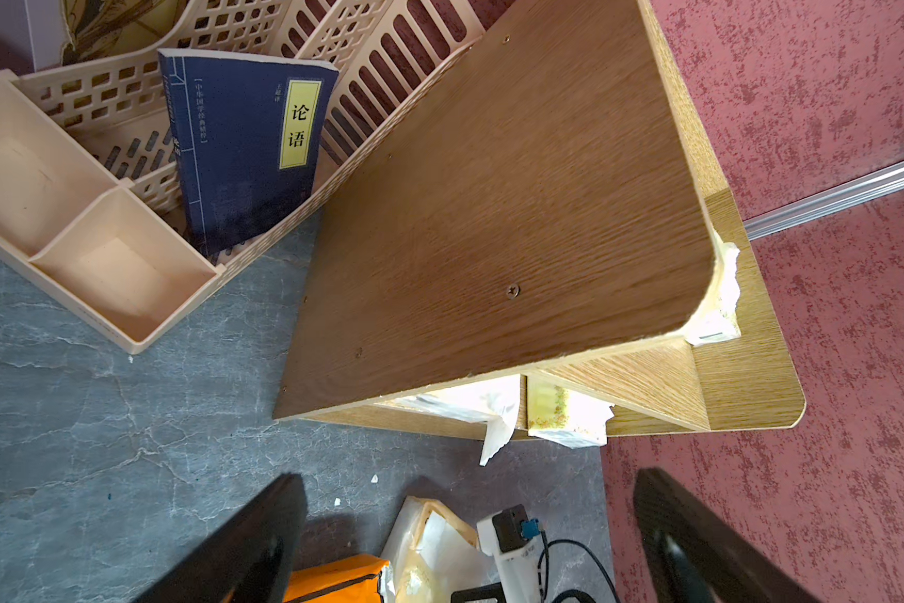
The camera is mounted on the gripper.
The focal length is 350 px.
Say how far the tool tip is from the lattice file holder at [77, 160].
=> That's about 348 mm.
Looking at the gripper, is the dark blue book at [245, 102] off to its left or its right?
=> I'm going with left.
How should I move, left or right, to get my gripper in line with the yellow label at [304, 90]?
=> The yellow label at [304, 90]? left.
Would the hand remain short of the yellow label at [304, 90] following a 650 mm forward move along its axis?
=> no
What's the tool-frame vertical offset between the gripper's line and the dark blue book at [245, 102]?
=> Nudge it 88 mm up.
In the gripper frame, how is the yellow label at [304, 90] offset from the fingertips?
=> Move the gripper 150 mm left, 98 mm up and 295 mm forward.
